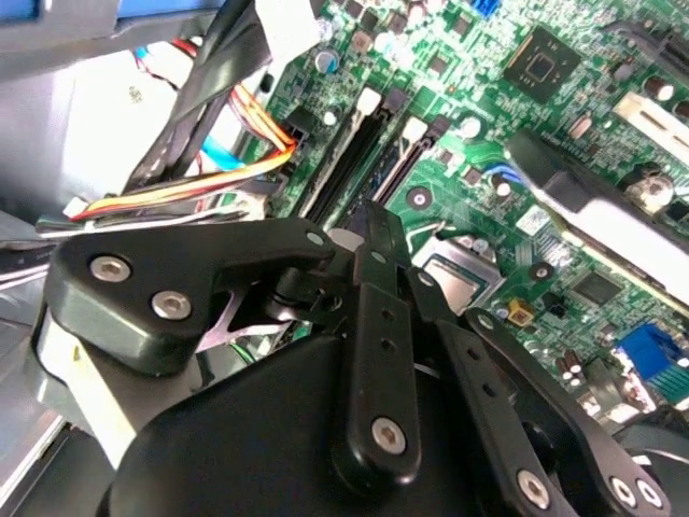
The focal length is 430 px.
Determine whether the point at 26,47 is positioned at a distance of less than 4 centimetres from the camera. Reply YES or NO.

NO

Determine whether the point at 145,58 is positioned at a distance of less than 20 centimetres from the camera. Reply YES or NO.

YES

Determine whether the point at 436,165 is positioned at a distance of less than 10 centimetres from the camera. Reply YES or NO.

NO

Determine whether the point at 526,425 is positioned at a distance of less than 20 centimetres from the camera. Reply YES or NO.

YES

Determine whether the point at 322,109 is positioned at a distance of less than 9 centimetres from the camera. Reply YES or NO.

NO

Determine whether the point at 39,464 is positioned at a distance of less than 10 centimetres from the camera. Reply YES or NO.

NO

